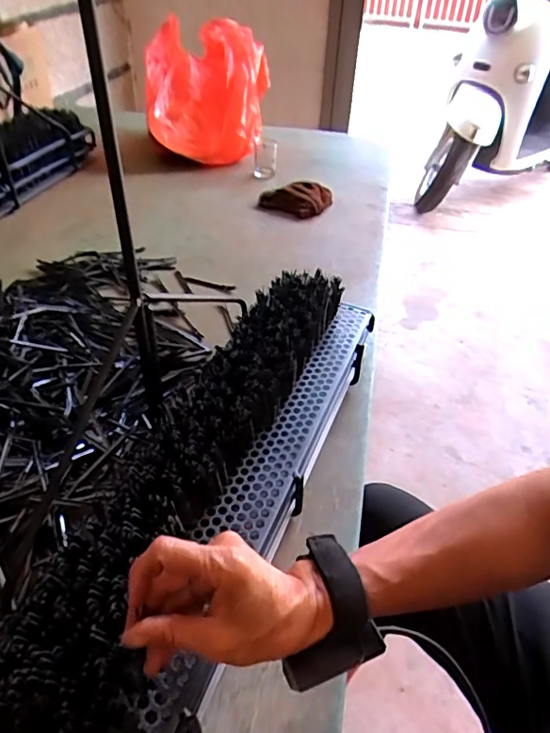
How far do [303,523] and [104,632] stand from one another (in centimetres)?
24.1

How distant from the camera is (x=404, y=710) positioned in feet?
3.012

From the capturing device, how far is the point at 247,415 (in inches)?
19.46

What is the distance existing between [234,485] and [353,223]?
2.365 ft

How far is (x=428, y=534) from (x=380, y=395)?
110.9cm

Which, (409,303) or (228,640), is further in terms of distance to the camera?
(409,303)

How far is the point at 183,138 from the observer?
1.189m

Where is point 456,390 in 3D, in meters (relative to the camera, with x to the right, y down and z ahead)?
(0.517, 0.069, 1.527)

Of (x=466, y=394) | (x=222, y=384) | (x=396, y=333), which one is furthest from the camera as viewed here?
(x=396, y=333)

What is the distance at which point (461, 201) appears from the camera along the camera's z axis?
2379 millimetres

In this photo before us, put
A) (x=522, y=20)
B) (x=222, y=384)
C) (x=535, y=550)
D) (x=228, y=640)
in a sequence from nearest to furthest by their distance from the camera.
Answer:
(x=228, y=640) → (x=535, y=550) → (x=222, y=384) → (x=522, y=20)

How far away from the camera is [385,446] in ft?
4.450

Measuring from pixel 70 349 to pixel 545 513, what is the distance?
1.812 ft

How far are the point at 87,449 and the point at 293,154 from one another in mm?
902

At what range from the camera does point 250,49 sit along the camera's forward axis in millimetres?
1175

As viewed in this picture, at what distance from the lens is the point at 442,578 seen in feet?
1.165

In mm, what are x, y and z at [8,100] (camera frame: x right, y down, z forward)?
(-534, -533, 1071)

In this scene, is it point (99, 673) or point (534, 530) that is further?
point (534, 530)

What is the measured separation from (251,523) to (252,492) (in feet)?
0.101

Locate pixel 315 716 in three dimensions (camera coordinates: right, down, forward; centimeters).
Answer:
(3.1, 26.8, 40.9)

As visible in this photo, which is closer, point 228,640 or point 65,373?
point 228,640

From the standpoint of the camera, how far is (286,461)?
0.514 meters

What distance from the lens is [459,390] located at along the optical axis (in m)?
1.529
